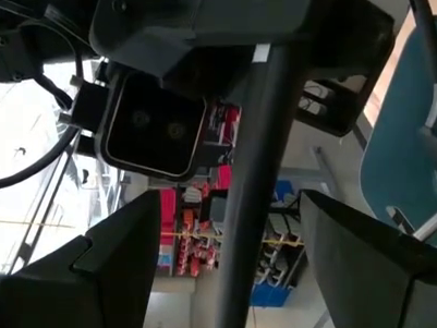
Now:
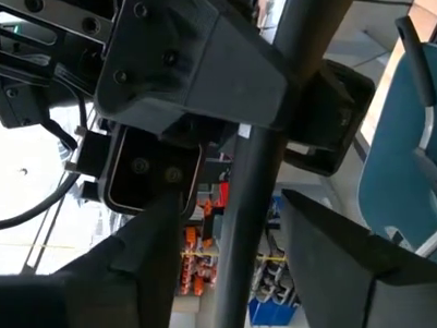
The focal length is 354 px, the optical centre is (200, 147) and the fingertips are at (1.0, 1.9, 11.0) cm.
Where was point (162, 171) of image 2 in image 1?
[164, 126]
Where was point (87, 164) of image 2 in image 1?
[83, 118]
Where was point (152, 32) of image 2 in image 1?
out of view
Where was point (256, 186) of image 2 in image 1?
[272, 123]
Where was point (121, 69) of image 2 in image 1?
out of view
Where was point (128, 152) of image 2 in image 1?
[126, 105]
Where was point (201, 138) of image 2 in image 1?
[206, 89]
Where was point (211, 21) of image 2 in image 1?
out of view
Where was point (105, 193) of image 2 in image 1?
[102, 148]
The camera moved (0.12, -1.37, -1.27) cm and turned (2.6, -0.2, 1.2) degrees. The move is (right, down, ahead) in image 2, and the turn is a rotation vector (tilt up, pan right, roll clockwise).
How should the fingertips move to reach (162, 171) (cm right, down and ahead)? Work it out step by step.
Match in image 1: (164, 126)
Lens distortion: small
With the camera's turn undone = (164, 126) rotated by (-2.6, 0.2, -1.2) degrees = (165, 143)
Parallax in y = 143 − 171 = -28 px
Pixels from centre = 143 − 147 = -4 px
Depth = (focal length × move down − pixels from centre × move ahead) ÷ parallax = (354 × (-1.37) − (-4) × (-1.27)) ÷ (-28) = (-484.98 − 5.08) ÷ (-28) = -490.06 ÷ (-28) = 17.5 cm
Right of the camera = (x − centre x) × depth ÷ focal length = (162 − 200) × 17.5 ÷ 354 = -1.9 cm
Down from the camera = (y − centre y) × depth ÷ focal length = (171 − 147) × 17.5 ÷ 354 = 1.2 cm
Offset = (right, down, depth) − fingertips = (-1.9, 1.2, 17.5) − (1.0, 1.9, 11.0) = (-2.9, -0.7, 6.5) cm
If I closed now, would that point be between the fingertips? no
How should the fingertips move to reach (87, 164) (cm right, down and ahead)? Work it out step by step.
Match in image 1: (83, 118)
Lens distortion: small
With the camera's turn undone = (83, 118) rotated by (-2.6, 0.2, -1.2) degrees = (84, 137)
Parallax in y = 137 − 164 = -27 px
Pixels from centre = 137 − 147 = -10 px
Depth = (focal length × move down − pixels from centre × move ahead) ÷ parallax = (354 × (-1.37) − (-10) × (-1.27)) ÷ (-27) = (-484.98 − 12.7) ÷ (-27) = -497.68 ÷ (-27) = 18.4 cm
Right of the camera = (x − centre x) × depth ÷ focal length = (87 − 200) × 18.4 ÷ 354 = -5.9 cm
Down from the camera = (y − centre y) × depth ÷ focal length = (164 − 147) × 18.4 ÷ 354 = 0.9 cm
Offset = (right, down, depth) − fingertips = (-5.9, 0.9, 18.4) − (1.0, 1.9, 11.0) = (-6.9, -1.0, 7.4) cm
If I closed now, would that point be between the fingertips? no
